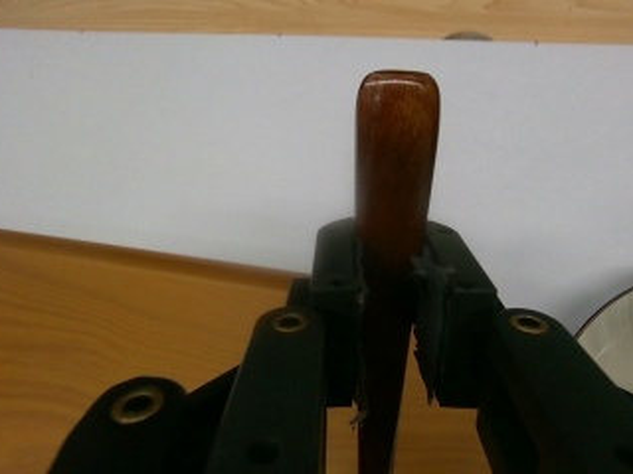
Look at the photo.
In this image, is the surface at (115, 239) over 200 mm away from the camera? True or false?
true
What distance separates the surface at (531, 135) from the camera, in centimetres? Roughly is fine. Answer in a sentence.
The surface at (531, 135) sits 27 cm from the camera.
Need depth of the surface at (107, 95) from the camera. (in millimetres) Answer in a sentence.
The camera is separated from the surface at (107, 95) by 360 mm.
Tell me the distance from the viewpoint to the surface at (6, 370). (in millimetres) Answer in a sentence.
The surface at (6, 370) appears at a camera distance of 248 mm.
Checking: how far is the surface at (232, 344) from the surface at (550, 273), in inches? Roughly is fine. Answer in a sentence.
The surface at (550, 273) lies at a distance from the surface at (232, 344) of about 7 in.
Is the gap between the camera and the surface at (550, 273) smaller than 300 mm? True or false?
true
